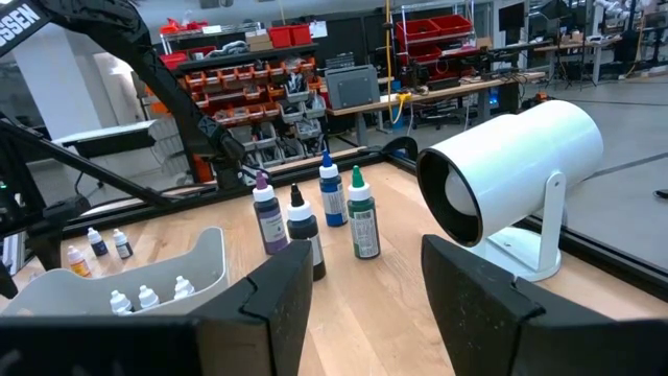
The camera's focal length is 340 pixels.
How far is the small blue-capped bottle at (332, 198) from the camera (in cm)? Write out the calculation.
Physical span ~ 12.0 cm
Edges: (326, 150), (337, 226)
Apparent span = sqrt((337 - 326)**2 + (226 - 150)**2) = 77 px
Depth = focal length * physical span / apparent span = 340 * 12.0 / 77 = 53.0 cm
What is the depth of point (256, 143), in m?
2.413
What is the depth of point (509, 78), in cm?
304.4
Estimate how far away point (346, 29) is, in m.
3.518
